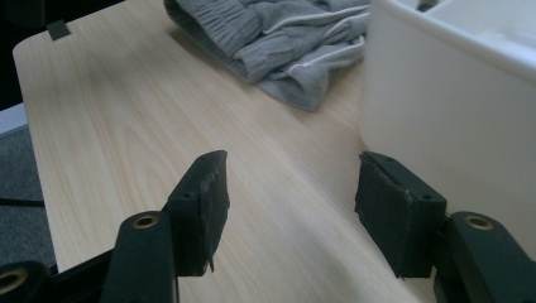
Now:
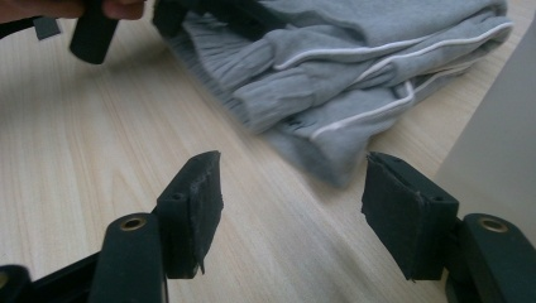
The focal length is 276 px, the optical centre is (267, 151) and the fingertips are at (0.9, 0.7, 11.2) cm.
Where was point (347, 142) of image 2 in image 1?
[313, 72]
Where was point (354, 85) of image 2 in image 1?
[323, 41]
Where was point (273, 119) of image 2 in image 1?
[264, 70]
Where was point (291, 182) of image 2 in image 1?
[279, 116]
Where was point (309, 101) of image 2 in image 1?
[290, 55]
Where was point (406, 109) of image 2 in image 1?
[359, 52]
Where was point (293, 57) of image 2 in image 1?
[277, 24]
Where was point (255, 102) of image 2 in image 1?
[250, 58]
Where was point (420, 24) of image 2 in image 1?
out of view
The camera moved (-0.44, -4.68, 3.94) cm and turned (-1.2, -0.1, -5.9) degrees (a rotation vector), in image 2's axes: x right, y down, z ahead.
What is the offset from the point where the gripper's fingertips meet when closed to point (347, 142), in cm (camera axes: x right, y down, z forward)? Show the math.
Same point in image 1: (313, 72)
Lens distortion: small
Without the rotation = (313, 72) rotated by (1.2, 0.1, 5.9) degrees = (322, 71)
Parallax in y = 71 - 142 = -71 px
Pixels from centre = 71 - 151 = -80 px
Depth = (focal length · move down - pixels from centre · move ahead) / parallax = (276 · (-4.68) - (-80) · 3.94) / (-71) = (-1291.68 - (-315.2)) / (-71) = -976.48 / (-71) = 13.8 cm
Right of the camera = (x - centre x) · depth / focal length = (347 - 267) · 13.8 / 276 = 4.0 cm
Down from the camera = (y - centre y) · depth / focal length = (142 - 151) · 13.8 / 276 = -0.5 cm
From the fingertips = (right, down, depth) - fingertips = (4.0, -0.5, 13.8) - (0.9, 0.7, 11.2) = (3.1, -1.2, 2.6) cm
Between the fingers? no
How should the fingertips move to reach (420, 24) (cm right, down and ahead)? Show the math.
Same point in image 1: out of view, so can't triangulate
Estimated depth ≈ 16.0 cm
Right of the camera ≈ 9.0 cm
Down from the camera ≈ -7.5 cm
From the fingertips = (right, down, depth) - fingertips = (9.0, -7.5, 16.0) - (0.9, 0.7, 11.2) = (8.1, -8.2, 4.8) cm
Between the fingers? no
